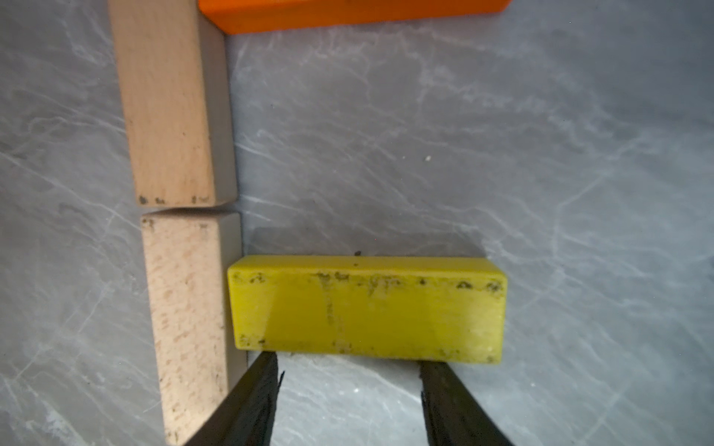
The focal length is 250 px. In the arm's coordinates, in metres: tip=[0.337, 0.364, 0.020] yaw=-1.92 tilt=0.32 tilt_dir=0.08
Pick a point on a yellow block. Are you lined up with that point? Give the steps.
Yellow block: pixel (367, 309)
Going straight down, the gripper lands at: (353, 346)
Error right in the image ≈ 0.007 m
Error up in the image ≈ 0.026 m
Image right, in the arm's axes = (cos(yaw), sin(yaw)) = (cos(-1.92), sin(-1.92)) = (-0.342, -0.940)
Image up, in the arm's axes = (-sin(yaw), cos(yaw)) = (0.940, -0.342)
Move = error right × image right + error up × image up = 0.007 × (-0.342, -0.940) + 0.026 × (0.940, -0.342) = (0.022, -0.015) m
New position = tip + move = (0.337, 0.364) + (0.022, -0.015) = (0.359, 0.349) m
Distance to move = √(0.022² + (-0.015)²) = 0.027 m
Lined up (within 0.02 m)? 0.027 ≥ 0.02, so no
